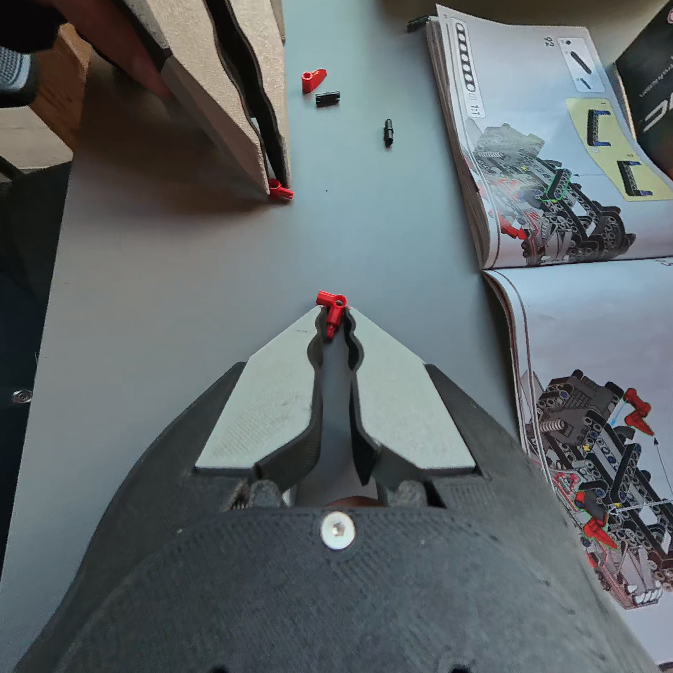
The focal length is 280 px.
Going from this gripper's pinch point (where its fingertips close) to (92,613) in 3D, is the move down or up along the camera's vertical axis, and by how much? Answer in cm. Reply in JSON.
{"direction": "down", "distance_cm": 5.6}

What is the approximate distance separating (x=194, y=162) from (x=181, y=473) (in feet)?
0.60

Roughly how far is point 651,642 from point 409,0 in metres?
0.41

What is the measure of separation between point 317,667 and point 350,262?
0.15 m

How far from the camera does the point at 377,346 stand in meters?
0.10

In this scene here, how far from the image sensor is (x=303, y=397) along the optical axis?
82mm

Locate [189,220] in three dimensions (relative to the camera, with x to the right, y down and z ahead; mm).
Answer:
(-85, -67, 164)

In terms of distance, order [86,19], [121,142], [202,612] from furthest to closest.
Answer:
[121,142] → [86,19] → [202,612]

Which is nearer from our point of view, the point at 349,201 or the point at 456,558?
the point at 456,558

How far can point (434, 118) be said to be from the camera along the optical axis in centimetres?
19.1

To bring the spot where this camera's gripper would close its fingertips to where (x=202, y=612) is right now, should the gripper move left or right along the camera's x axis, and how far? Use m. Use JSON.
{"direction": "left", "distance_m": 0.019}

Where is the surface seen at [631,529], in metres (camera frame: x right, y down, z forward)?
(0.141, 0.092, 0.135)

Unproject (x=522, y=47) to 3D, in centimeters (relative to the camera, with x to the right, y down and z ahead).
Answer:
(13.4, -20.8, 20.4)

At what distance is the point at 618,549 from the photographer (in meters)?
0.13

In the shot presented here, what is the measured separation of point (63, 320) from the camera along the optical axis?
0.15 meters

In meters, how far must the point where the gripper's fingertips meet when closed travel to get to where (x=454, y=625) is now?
0.13

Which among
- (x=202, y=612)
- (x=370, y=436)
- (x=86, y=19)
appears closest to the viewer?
(x=202, y=612)

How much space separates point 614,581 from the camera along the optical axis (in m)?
0.13

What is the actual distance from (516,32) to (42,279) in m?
0.43

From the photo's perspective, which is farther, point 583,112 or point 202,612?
point 583,112

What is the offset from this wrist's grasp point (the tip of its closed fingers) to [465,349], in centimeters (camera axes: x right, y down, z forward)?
(7.1, 2.1, 0.0)

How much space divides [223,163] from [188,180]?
2.4 centimetres

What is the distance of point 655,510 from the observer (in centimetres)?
13.7

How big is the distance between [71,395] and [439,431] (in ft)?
0.56

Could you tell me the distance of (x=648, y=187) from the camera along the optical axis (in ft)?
0.56

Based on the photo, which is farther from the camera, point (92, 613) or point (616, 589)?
point (616, 589)

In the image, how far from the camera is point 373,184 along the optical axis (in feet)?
0.58
